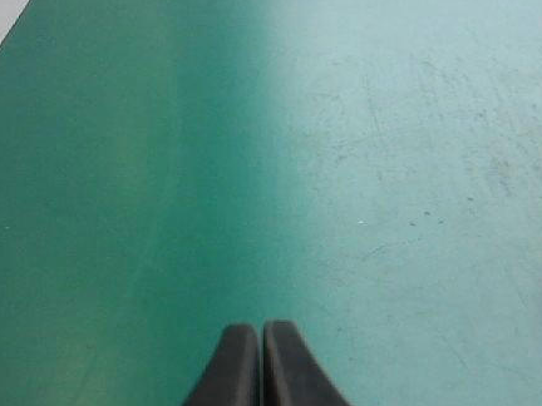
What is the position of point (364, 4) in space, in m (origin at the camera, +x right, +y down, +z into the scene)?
(0.087, -0.186, 0.586)

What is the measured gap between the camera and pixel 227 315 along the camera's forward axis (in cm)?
33.1

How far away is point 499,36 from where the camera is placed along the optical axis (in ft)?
1.71

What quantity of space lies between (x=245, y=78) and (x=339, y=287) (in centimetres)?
23.2

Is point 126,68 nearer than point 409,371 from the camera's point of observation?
No

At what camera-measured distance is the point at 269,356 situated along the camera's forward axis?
0.10 metres

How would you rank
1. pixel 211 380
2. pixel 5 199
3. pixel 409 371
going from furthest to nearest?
pixel 5 199, pixel 409 371, pixel 211 380

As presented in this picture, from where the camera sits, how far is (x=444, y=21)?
54.9cm

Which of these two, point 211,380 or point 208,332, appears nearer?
point 211,380

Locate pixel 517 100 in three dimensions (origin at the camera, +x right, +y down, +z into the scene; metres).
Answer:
(0.176, -0.073, 0.454)

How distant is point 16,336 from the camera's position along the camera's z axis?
1.089 feet

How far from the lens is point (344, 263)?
35.1 centimetres

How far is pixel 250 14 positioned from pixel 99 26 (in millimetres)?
146

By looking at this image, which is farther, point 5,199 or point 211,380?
point 5,199

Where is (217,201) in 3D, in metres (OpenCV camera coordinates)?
(-0.035, -0.001, 0.399)

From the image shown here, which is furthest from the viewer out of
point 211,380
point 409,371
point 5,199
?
point 5,199

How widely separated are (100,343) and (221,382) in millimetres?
250

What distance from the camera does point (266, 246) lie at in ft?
1.20

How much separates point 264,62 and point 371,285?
10.04 inches

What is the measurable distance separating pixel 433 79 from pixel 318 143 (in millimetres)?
117

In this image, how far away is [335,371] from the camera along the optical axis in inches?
11.86

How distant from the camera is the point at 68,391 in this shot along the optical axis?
305 millimetres

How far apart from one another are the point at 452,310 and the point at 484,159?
12.8 centimetres
